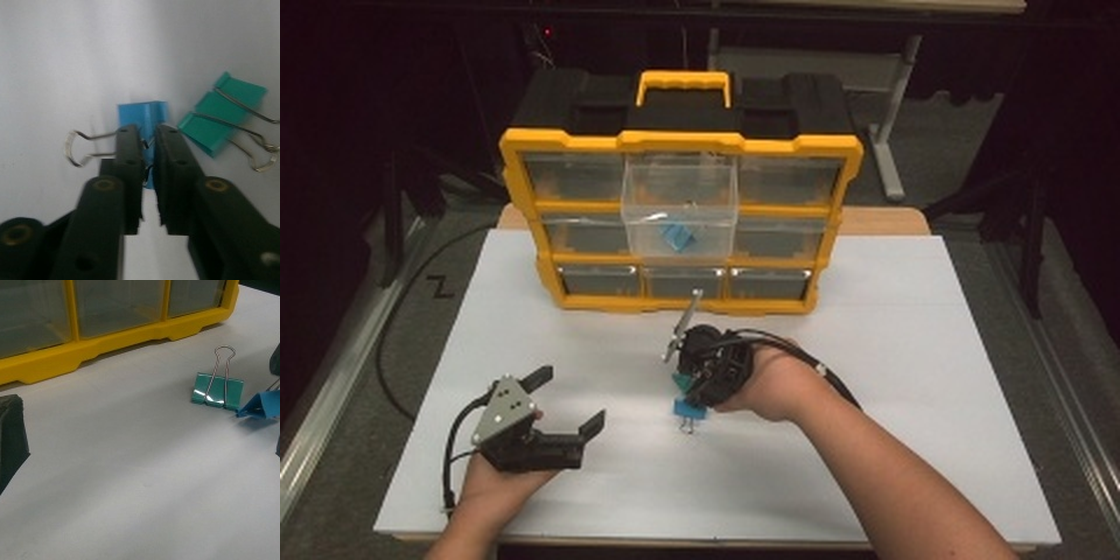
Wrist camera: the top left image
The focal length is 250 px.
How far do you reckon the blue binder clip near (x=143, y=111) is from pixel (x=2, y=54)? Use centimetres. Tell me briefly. Going straight from the blue binder clip near (x=143, y=111) to pixel (x=2, y=54) covers 9.6 cm.
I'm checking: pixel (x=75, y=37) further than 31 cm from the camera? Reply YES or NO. NO
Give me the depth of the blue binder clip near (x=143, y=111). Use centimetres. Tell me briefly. The estimated depth of the blue binder clip near (x=143, y=111) from the camera is 12.9 cm.
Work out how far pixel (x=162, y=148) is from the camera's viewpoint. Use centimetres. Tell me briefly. Relative to the camera, pixel (x=162, y=148) sits at a depth of 9.5 cm.
